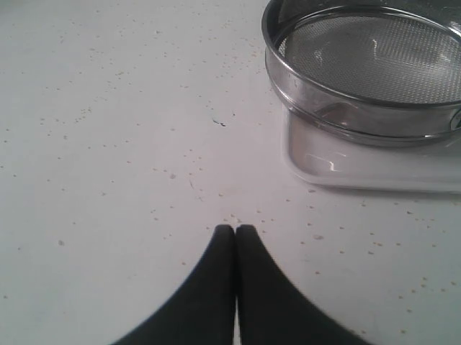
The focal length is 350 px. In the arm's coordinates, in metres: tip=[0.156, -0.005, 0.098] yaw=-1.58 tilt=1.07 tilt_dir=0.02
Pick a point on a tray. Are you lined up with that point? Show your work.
Tray: pixel (360, 169)
Spot straight below the gripper: (241, 339)
Gap right in the image ≈ 0.094 m
Gap up in the image ≈ 0.118 m
Image right, in the arm's axes = (cos(yaw), sin(yaw)) = (cos(-1.58), sin(-1.58)) = (-0.009, -1.000)
Image up, in the arm's axes = (-sin(yaw), cos(yaw)) = (1.000, -0.009)
Move = gap right · image right + gap up · image up = 0.094 · (-0.009, -1.000) + 0.118 · (1.000, -0.009) = (0.117, -0.095) m
Goal = tip + move = (0.156, -0.005) + (0.117, -0.095) = (0.273, -0.100) m
Length of the move = √(0.117² + (-0.095)²) = 0.151 m
Lined up (within 0.02 m)? 0.151 ≥ 0.02, so no
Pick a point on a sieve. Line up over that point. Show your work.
Sieve: pixel (367, 72)
Spot straight below the gripper: (241, 339)
Gap right in the image ≈ 0.120 m
Gap up in the image ≈ 0.218 m
Image right, in the arm's axes = (cos(yaw), sin(yaw)) = (cos(-1.58), sin(-1.58)) = (-0.009, -1.000)
Image up, in the arm's axes = (-sin(yaw), cos(yaw)) = (1.000, -0.009)
Move = gap right · image right + gap up · image up = 0.120 · (-0.009, -1.000) + 0.218 · (1.000, -0.009) = (0.217, -0.122) m
Goal = tip + move = (0.156, -0.005) + (0.217, -0.122) = (0.373, -0.127) m
Length of the move = √(0.217² + (-0.122)²) = 0.249 m
Lined up before the move (within 0.02 m)? 0.249 ≥ 0.02, so no
